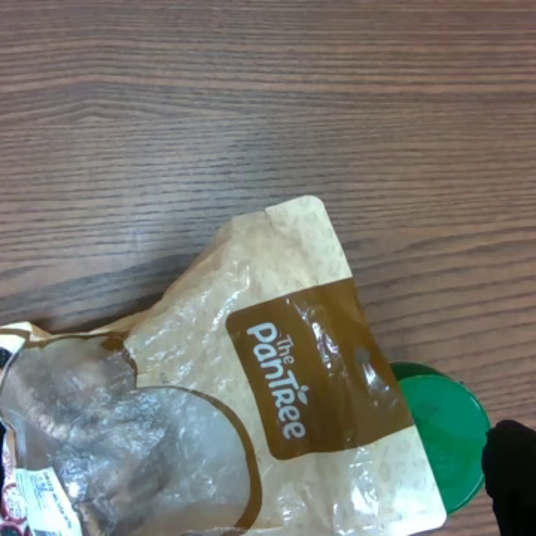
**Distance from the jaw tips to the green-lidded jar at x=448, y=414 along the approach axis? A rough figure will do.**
The green-lidded jar at x=448, y=414 is 0.09 meters ahead.

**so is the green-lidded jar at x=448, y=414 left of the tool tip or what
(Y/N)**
N

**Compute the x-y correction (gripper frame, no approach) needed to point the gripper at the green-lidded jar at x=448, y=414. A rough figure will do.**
You'd move 0.08 meters right and 0.07 meters down.

